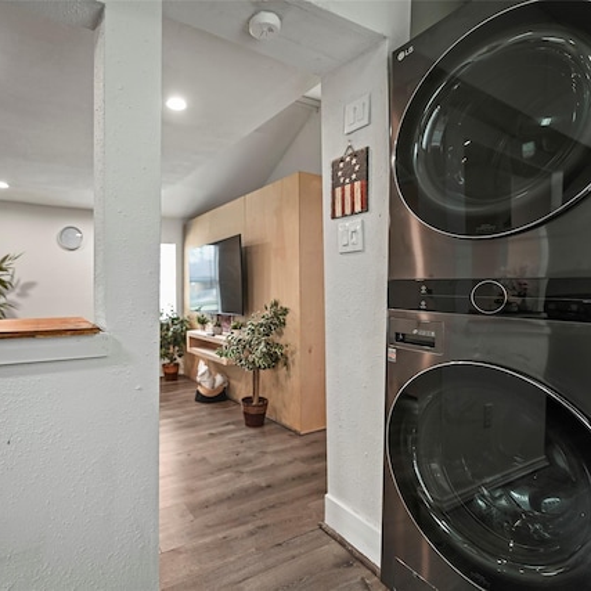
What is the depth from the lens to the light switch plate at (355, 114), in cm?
154.9
